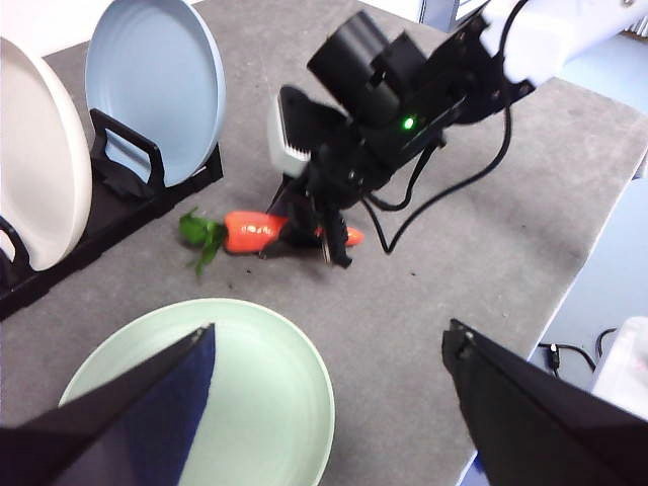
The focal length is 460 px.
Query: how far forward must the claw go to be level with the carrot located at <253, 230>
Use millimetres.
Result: The carrot located at <253, 230> is 314 millimetres ahead.
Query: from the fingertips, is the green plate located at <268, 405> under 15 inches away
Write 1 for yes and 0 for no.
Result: 1
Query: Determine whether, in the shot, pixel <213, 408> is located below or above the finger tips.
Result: In the shot, pixel <213, 408> is below the finger tips.
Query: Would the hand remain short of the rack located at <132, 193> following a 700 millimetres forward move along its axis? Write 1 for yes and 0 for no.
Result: 0
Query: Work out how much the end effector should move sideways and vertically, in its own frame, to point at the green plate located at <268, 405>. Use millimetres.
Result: Shift 50 millimetres to the left and 178 millimetres down.
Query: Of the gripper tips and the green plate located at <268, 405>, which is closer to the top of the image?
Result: The gripper tips are nearer the top of the image than the green plate located at <268, 405>.
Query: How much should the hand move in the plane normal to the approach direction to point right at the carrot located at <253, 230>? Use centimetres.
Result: In the end effector's frame, pointing the fingers straight at the carrot located at <253, 230> calls for a shift of 7.7 centimetres to the left and 7.5 centimetres down.
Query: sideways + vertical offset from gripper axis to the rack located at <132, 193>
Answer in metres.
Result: The alignment correction needed for the rack located at <132, 193> in the end effector's frame is 0.214 metres to the left and 0.052 metres down.
